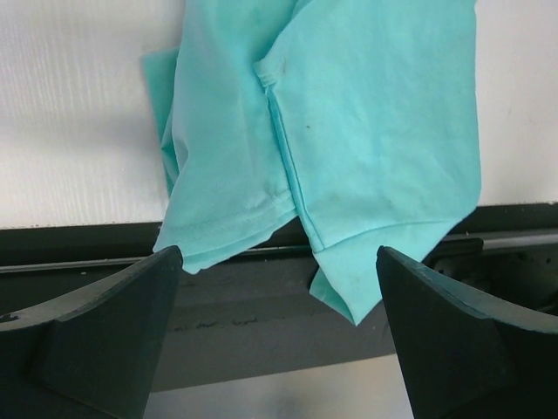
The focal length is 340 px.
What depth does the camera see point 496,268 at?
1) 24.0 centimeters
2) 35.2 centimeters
2
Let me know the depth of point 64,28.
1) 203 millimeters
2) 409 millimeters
1
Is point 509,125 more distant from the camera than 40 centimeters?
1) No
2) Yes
1
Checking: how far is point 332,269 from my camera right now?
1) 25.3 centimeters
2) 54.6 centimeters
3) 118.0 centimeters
1
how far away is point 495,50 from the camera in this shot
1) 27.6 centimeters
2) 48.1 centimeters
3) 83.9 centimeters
1
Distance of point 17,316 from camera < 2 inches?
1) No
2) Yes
1
